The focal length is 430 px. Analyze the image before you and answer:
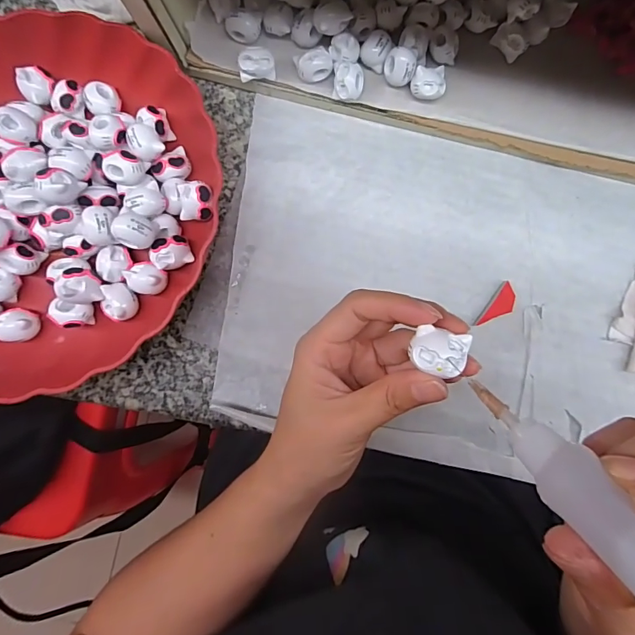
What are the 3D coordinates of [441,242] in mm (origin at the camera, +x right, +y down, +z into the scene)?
(91, -56, 301)

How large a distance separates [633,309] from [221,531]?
30.8 centimetres

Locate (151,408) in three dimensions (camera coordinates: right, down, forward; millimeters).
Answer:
(-112, 58, 317)

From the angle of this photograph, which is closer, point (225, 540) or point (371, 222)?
point (225, 540)

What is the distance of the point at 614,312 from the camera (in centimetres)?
29.6

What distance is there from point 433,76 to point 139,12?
19.6cm

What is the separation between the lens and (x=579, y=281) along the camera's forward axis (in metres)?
0.297

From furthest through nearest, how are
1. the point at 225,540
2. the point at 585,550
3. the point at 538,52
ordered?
the point at 538,52
the point at 225,540
the point at 585,550

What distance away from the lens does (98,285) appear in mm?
295

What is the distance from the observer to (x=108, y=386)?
319 millimetres

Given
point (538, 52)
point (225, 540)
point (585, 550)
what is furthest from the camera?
point (538, 52)

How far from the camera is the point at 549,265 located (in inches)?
11.73

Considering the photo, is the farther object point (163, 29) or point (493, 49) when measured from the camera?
point (493, 49)

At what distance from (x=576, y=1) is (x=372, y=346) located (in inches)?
12.06

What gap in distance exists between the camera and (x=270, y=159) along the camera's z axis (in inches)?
12.20

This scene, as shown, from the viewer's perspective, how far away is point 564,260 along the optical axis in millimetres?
297

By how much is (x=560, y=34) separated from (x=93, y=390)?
1.417ft

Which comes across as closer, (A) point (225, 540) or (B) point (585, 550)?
(B) point (585, 550)

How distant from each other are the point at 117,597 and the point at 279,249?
238mm

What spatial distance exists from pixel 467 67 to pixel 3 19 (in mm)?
325

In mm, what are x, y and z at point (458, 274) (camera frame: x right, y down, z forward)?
(104, -33, 301)

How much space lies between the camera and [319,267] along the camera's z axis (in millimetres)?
308

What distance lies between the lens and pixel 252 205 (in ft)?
1.019
